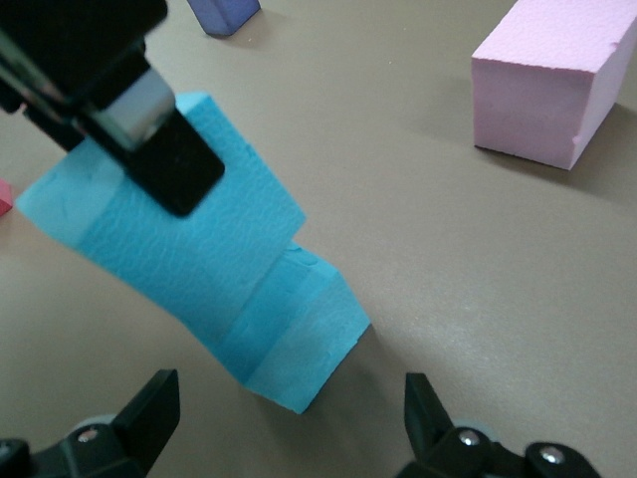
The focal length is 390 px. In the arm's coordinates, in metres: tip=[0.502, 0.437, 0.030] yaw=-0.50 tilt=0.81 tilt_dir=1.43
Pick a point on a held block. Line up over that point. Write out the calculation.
Held block: at (170, 234)
Spot straight below the gripper: (328, 402)
Offset right in the image ≈ -0.004 m
Offset up in the image ≈ 0.020 m
Image right, in the arm's axes = (cos(yaw), sin(yaw)) = (cos(-0.50), sin(-0.50)) = (0.878, -0.479)
Image up, in the arm's axes = (-sin(yaw), cos(yaw)) = (0.479, 0.878)
Move = offset right * image right + offset up * image up = -0.004 * (0.878, -0.479) + 0.020 * (0.479, 0.878) = (0.006, 0.019) m
Goal = tip + move = (0.502, 0.437) + (0.006, 0.019) = (0.508, 0.456) m
Distance to move = sqrt(0.006^2 + 0.019^2) = 0.01992 m
Lined up already (within 0.02 m)? 0.01992 < 0.02, so yes
